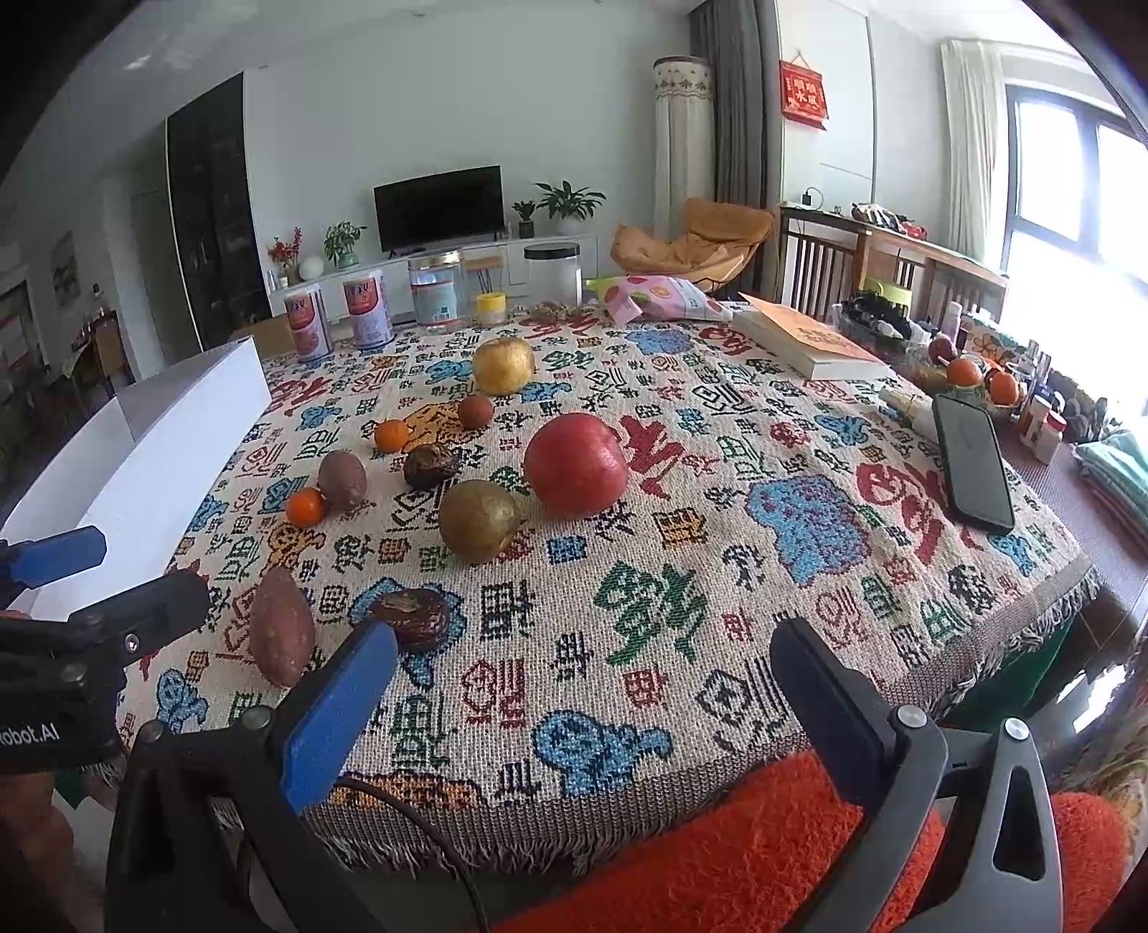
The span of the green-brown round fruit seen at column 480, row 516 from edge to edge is 4.8 centimeters.
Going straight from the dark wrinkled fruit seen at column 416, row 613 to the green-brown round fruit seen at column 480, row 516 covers 6.5 centimeters.
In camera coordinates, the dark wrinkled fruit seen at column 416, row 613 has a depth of 20.8 centimeters.
